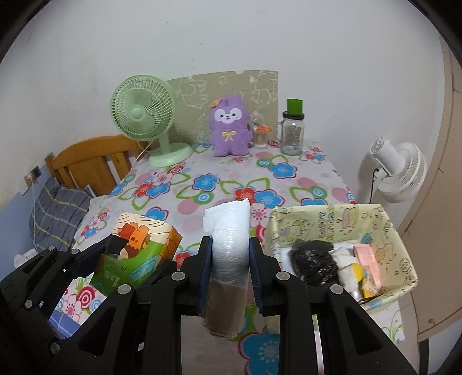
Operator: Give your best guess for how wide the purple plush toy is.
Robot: 4.9 inches
